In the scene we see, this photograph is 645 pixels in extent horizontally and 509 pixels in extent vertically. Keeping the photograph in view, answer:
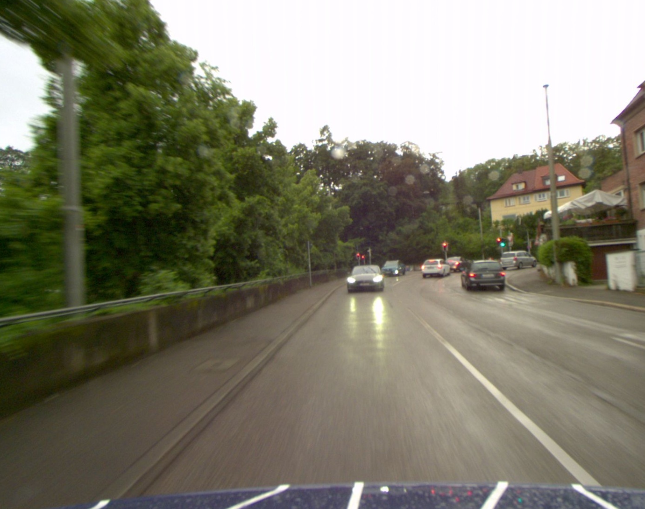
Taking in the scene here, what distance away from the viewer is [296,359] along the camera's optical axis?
7.52 m

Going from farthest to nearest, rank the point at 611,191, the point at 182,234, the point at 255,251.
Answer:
the point at 611,191 > the point at 255,251 > the point at 182,234

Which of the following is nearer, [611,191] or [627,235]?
[627,235]

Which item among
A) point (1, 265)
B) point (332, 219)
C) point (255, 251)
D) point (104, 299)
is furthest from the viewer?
point (332, 219)

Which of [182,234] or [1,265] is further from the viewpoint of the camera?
[182,234]

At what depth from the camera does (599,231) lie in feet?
72.9

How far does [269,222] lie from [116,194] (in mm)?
11187

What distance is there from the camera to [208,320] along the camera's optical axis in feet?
33.0

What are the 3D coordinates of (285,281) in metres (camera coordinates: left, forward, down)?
(1.67, 20.53, 1.31)

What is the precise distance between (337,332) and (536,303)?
8105 millimetres

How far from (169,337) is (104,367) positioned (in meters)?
2.09

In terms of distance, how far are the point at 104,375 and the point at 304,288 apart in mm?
20175

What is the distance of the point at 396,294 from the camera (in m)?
20.3

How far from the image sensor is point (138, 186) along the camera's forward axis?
32.1 ft

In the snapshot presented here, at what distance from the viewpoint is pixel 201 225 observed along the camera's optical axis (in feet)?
40.1

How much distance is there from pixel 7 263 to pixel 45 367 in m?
2.85

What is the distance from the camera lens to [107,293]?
11.9 meters

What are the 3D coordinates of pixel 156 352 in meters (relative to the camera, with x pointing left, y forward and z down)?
(2.79, 7.52, 1.69)

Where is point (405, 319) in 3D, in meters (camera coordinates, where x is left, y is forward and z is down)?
(-2.39, 11.72, 1.84)

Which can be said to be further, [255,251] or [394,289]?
[394,289]

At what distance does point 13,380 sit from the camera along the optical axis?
4.57 meters

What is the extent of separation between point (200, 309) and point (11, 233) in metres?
3.88

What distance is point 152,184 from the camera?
9.79 meters
